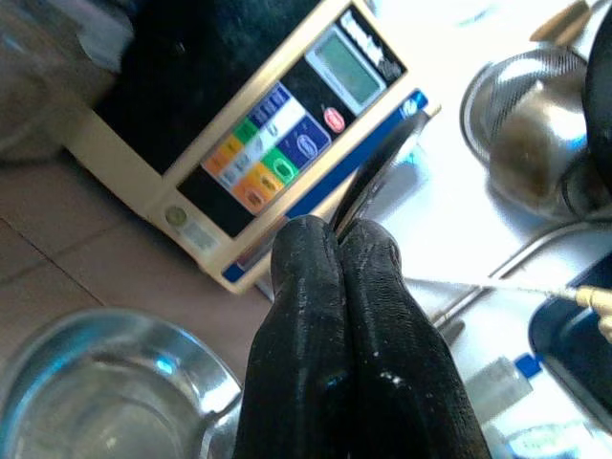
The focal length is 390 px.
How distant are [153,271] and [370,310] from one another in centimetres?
31.4

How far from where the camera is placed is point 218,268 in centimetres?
36.4

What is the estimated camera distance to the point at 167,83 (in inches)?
12.12

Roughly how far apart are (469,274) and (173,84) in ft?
1.499

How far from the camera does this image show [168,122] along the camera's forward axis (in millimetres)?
317

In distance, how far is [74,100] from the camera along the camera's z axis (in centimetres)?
26.6

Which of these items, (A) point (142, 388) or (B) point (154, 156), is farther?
(B) point (154, 156)

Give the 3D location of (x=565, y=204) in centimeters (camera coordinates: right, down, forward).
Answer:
(28.1, -2.8, 41.8)

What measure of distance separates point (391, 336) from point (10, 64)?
0.256 meters

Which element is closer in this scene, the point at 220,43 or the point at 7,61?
the point at 7,61

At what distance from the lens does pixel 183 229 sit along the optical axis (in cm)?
34.7

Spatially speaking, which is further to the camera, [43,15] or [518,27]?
[518,27]

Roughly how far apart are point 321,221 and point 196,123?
0.257 metres

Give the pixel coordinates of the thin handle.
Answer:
(377, 176)

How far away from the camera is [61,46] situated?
22.7 centimetres

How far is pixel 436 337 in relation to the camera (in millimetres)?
64

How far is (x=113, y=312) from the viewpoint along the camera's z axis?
226 mm

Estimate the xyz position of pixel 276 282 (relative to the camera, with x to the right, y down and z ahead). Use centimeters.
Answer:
(-0.7, 1.0, 7.7)
